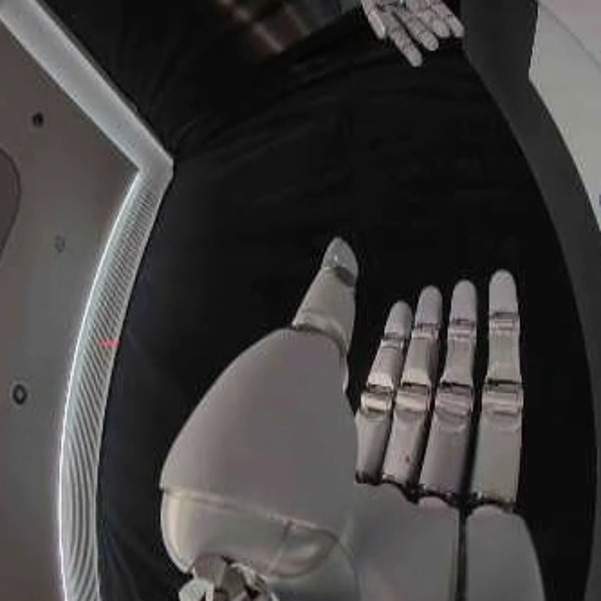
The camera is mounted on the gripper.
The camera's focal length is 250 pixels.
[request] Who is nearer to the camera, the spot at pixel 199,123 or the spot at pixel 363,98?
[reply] spot at pixel 363,98
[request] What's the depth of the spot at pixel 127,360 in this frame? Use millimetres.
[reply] 1119
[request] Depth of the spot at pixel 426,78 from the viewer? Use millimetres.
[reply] 740
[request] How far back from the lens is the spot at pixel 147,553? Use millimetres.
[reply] 628
